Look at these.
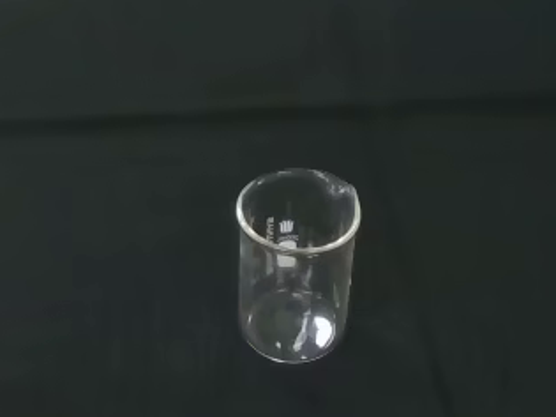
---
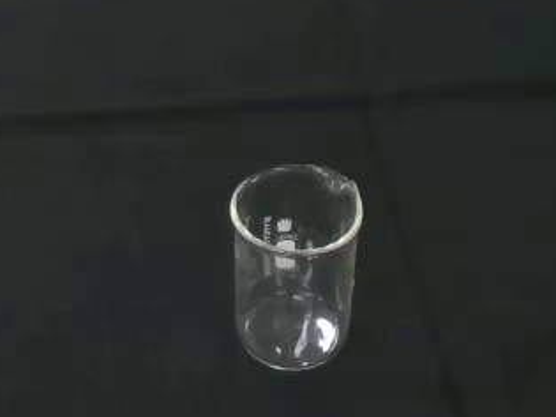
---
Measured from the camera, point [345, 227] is 22.3 inches away.
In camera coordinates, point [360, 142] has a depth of 29.3 inches.
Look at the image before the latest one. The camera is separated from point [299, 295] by 23.7 inches.
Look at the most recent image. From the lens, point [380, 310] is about 24.9 inches away.
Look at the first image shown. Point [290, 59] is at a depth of 33.8 inches.
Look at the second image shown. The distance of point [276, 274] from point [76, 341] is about 5.2 inches.
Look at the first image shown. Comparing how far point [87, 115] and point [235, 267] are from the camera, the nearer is point [235, 267].
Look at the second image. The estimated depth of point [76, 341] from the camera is 23.9 inches.
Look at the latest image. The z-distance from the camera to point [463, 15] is 33.9 inches.
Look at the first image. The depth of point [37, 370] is 24.4 inches.
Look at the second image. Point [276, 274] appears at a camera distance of 21.7 inches.
